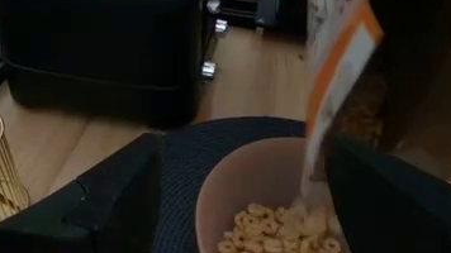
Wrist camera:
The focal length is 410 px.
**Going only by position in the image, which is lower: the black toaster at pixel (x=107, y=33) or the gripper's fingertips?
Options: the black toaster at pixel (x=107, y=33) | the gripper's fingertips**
the gripper's fingertips

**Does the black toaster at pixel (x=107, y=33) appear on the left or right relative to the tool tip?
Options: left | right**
left

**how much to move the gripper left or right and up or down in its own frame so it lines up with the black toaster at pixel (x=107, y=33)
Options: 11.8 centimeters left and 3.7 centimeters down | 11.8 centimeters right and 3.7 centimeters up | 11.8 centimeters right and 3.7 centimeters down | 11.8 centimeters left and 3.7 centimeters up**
11.8 centimeters left and 3.7 centimeters down

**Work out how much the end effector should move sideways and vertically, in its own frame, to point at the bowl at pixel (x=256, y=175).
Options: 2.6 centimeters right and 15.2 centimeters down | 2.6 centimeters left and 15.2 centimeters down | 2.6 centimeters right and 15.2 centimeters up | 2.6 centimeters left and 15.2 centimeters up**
2.6 centimeters right and 15.2 centimeters down

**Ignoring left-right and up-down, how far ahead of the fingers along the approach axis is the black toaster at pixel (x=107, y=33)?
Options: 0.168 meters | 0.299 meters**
0.299 meters

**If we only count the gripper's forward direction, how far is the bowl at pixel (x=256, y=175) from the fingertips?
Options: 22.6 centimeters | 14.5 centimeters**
22.6 centimeters

